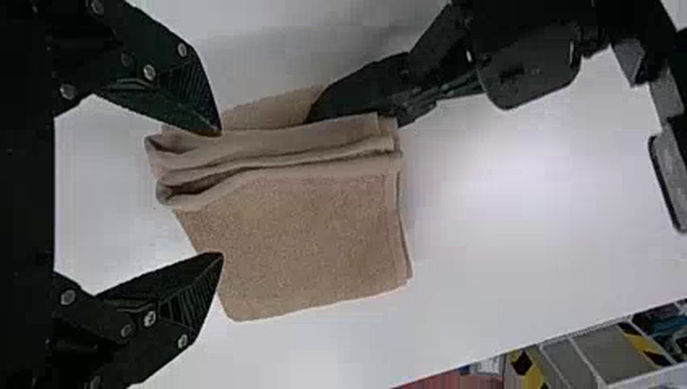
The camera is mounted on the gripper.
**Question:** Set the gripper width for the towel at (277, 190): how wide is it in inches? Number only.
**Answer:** 6.6

